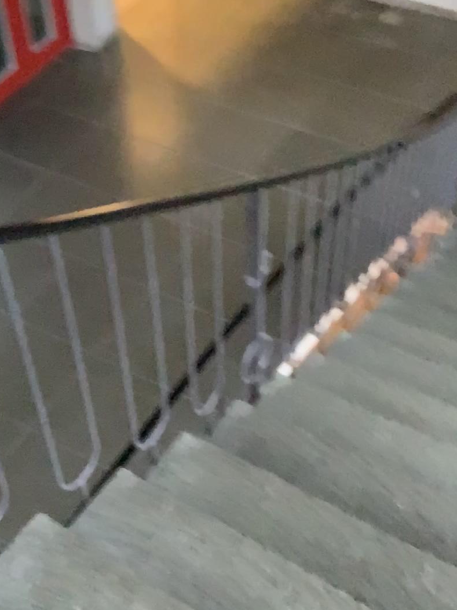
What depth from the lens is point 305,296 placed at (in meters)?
3.28

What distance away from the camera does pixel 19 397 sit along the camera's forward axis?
1.90m

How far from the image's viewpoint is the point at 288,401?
3.19 meters

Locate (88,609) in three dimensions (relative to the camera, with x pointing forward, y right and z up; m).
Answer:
(2.01, -0.31, -0.67)

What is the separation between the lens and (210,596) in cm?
219

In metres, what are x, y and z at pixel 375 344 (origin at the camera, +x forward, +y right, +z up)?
(3.89, 0.60, -0.17)

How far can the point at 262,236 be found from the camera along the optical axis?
9.05ft

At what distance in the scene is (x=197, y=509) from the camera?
247cm

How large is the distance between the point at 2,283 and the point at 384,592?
1.30 metres

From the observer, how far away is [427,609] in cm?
233

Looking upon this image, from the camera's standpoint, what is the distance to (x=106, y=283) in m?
2.03

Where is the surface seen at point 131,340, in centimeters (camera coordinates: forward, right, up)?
(222, -23, -8)

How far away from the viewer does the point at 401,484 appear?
2886 mm
